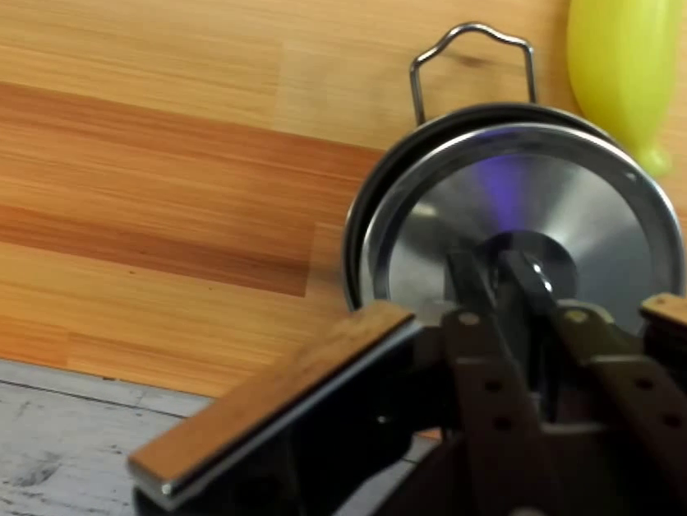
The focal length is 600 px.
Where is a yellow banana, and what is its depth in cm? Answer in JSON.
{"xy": [628, 29], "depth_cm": 17.4}
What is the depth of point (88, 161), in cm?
22.8
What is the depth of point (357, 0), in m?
0.206
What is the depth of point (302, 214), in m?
0.229
